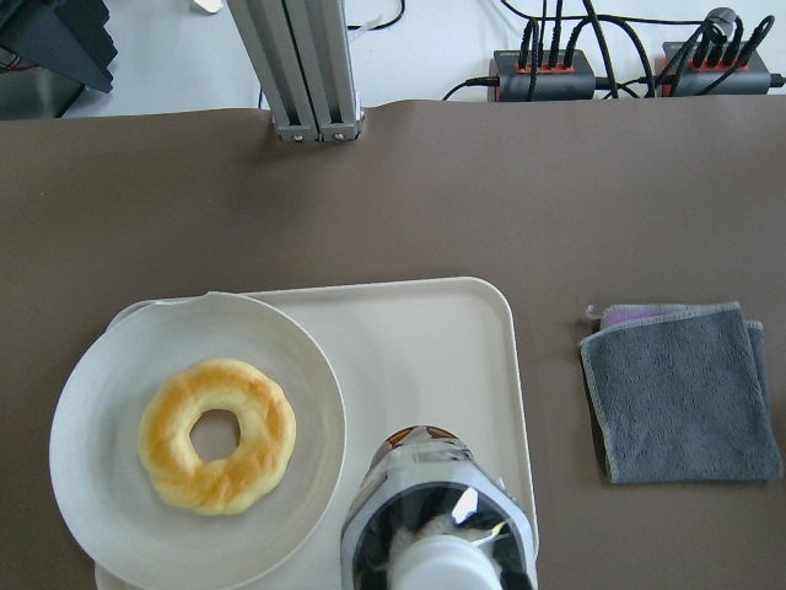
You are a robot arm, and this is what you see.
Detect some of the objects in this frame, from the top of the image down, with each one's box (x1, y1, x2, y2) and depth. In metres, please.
black USB hub: [488, 50, 596, 102]; 0.556 m
white rectangular tray: [246, 278, 538, 590]; 0.431 m
white plate: [50, 294, 345, 590]; 0.395 m
gray cloth: [581, 302, 784, 483]; 0.417 m
round bread ring: [138, 359, 296, 515]; 0.381 m
clear plastic bottle: [341, 425, 537, 590]; 0.177 m

